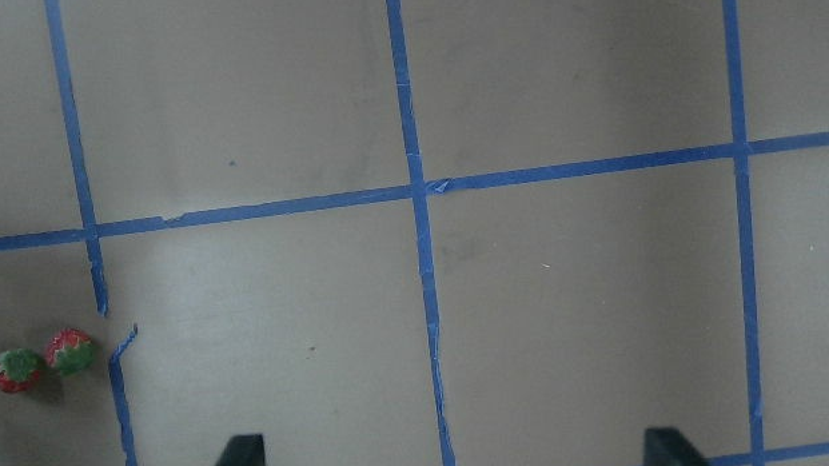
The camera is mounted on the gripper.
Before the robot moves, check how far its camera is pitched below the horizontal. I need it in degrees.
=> 82°
